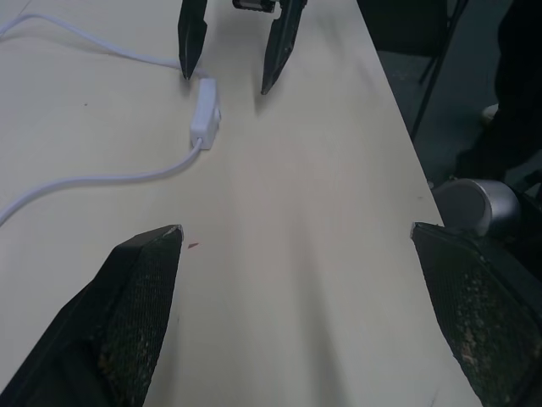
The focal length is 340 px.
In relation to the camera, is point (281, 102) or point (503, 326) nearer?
point (503, 326)

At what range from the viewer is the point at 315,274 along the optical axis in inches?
7.85

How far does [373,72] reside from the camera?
0.32 metres

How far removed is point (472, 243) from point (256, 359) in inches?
5.13

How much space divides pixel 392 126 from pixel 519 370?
245 millimetres

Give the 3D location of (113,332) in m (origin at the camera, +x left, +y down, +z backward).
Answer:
(0.028, 0.023, -0.060)

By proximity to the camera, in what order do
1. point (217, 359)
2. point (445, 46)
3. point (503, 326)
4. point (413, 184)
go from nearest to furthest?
point (503, 326) → point (217, 359) → point (413, 184) → point (445, 46)

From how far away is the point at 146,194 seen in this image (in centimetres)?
22.9

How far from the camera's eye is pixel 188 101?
286 mm

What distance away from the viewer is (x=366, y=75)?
0.32 m

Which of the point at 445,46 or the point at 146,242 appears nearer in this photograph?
the point at 146,242

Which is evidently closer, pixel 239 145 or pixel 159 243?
pixel 159 243

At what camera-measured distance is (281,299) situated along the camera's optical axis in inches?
7.47

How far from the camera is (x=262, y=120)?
27.4 centimetres

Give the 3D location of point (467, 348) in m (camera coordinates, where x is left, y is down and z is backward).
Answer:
(-0.044, 0.032, -0.074)

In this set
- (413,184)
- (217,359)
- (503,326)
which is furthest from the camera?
(413,184)

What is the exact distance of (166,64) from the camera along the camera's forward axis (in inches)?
12.28

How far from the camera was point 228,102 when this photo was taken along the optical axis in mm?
286

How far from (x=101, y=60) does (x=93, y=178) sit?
0.485 feet

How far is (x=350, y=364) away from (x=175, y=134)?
0.20 metres

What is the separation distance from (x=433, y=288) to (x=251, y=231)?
0.14m

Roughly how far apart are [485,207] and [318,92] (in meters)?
0.24

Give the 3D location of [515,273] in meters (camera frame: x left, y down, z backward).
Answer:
(-0.049, 0.014, -0.066)
